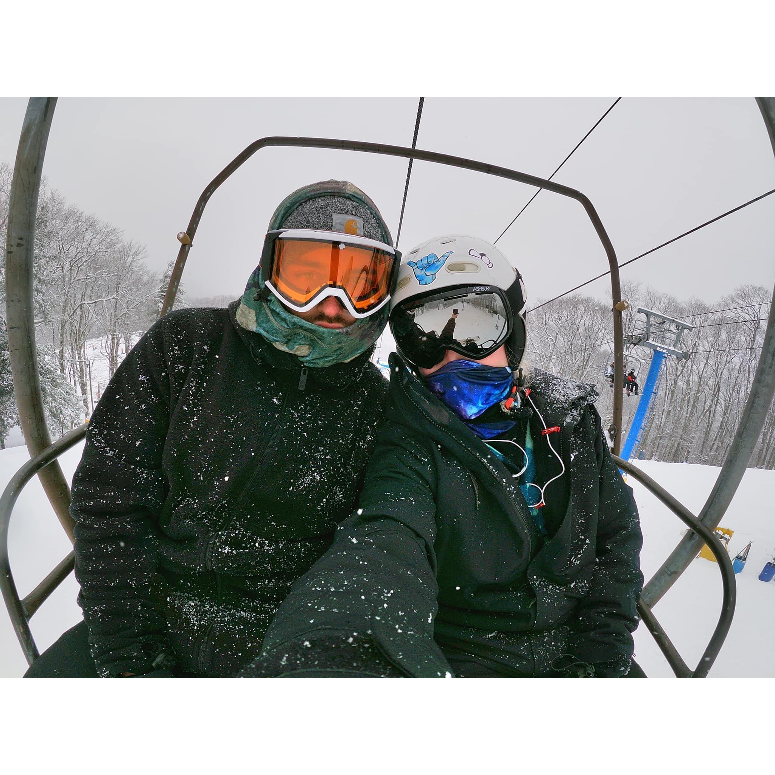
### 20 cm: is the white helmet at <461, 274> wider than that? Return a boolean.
true

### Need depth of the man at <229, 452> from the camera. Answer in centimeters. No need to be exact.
Along the camera's viewing axis, the man at <229, 452> is 73 cm out.

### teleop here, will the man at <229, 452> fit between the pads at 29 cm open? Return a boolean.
false

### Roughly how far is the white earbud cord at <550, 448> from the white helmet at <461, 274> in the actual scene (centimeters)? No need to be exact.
The actual distance between the white earbud cord at <550, 448> and the white helmet at <461, 274> is close to 36 cm.

